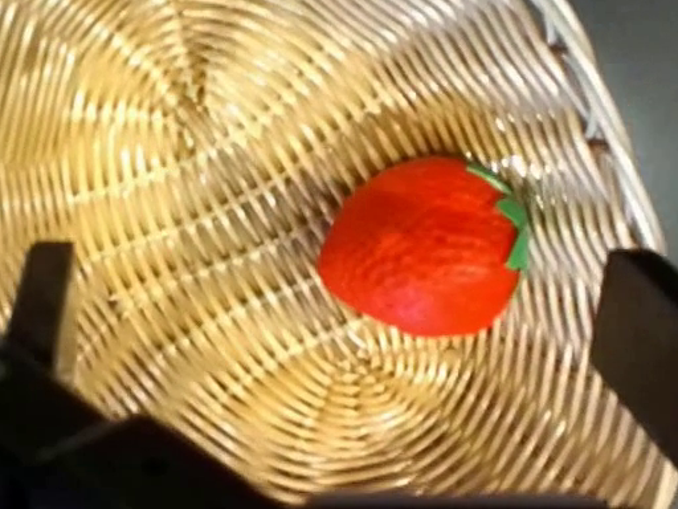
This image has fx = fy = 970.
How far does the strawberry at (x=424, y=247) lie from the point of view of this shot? In this image, the depth of the strawberry at (x=424, y=247) is roughly 23.6 centimetres.
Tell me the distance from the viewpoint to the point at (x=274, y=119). The camera is separated from the point at (x=274, y=119) by 25.9 centimetres.
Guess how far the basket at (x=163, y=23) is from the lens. Along the camera's viewing axis, the basket at (x=163, y=23) is 24.3 centimetres out.
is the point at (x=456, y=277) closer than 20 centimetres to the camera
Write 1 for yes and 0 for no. 0
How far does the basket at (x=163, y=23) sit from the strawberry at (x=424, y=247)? The segment joining the strawberry at (x=424, y=247) and the basket at (x=163, y=23) has a length of 8.6 centimetres.
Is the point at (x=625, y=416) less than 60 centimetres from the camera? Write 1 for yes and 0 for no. 1
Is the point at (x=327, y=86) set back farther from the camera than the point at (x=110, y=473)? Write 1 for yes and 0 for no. 1
